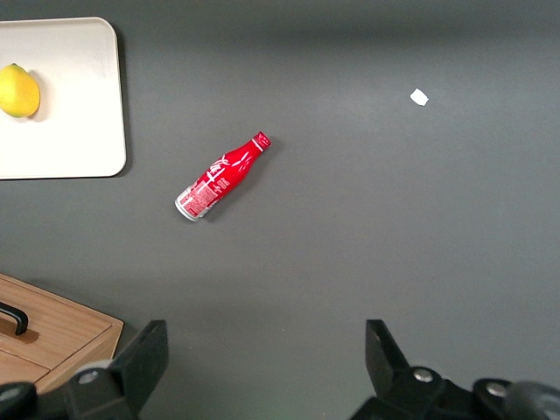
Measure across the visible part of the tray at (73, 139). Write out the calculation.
True span: about 27.2 cm
Opposite edges: (59, 19), (63, 177)
Span in the image = sqrt((63 - 59)^2 + (177 - 19)^2) = 158 px
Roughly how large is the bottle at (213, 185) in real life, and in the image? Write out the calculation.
True span: about 19.1 cm
Opposite edges: (182, 214), (266, 136)
Span in the image = sqrt((266 - 182)^2 + (214 - 136)^2) = 115 px
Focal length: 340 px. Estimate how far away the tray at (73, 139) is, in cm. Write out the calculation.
Distance from the camera = focal length * true span / span in the image = 340 * 27.2 / 158 = 58.5 cm
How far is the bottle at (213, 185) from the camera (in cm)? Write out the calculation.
Distance from the camera = focal length * true span / span in the image = 340 * 19.1 / 115 = 56.5 cm
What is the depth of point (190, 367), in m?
0.63
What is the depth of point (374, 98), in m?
0.57
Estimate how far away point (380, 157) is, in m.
0.58
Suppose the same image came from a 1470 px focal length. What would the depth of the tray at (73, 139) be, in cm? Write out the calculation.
Distance from the camera = focal length * true span / span in the image = 1470 * 27.2 / 158 = 253.1 cm
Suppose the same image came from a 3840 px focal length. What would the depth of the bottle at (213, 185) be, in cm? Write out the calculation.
Distance from the camera = focal length * true span / span in the image = 3840 * 19.1 / 115 = 637.8 cm
